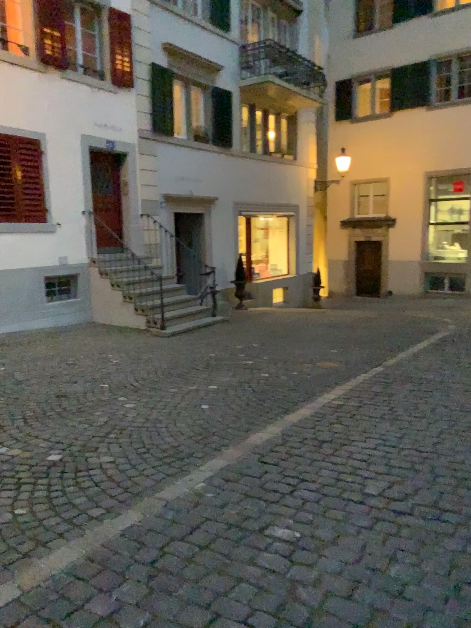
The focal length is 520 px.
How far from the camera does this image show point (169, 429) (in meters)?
4.25

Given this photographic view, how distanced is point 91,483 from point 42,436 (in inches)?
38.7

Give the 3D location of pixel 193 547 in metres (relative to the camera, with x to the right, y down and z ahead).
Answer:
(-0.20, 1.16, 2.50)

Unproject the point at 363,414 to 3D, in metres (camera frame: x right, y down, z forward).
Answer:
(1.14, 0.95, 4.57)

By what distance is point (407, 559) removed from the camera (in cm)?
238

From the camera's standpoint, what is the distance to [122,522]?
2.73 metres

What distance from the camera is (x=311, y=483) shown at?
3.21 m

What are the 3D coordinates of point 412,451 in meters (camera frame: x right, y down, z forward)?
(1.27, 1.03, 3.68)

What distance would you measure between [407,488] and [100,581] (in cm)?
184

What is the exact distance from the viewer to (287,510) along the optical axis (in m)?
2.86

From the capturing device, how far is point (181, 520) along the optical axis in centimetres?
276

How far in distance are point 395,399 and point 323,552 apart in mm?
2789

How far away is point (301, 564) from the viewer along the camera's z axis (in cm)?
235

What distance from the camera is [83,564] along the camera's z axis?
237 cm

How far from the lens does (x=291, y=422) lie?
443 centimetres
